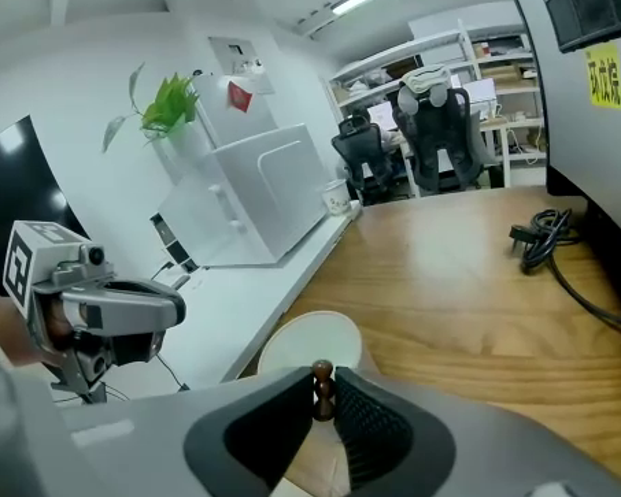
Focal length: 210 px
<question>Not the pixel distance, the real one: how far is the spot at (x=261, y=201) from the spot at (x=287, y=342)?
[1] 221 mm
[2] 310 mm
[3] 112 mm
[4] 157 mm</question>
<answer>[2]</answer>
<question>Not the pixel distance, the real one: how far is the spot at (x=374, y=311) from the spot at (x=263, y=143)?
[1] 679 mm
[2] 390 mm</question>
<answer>[2]</answer>
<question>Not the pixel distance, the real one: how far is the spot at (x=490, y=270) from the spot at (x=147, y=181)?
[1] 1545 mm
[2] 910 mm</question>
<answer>[1]</answer>
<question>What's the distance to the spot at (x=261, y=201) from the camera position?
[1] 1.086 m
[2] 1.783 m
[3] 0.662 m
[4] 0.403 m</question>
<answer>[4]</answer>
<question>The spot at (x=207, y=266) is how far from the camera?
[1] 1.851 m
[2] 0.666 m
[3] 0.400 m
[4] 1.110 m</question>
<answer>[2]</answer>
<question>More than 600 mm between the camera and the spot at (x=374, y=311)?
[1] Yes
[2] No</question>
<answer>[2]</answer>
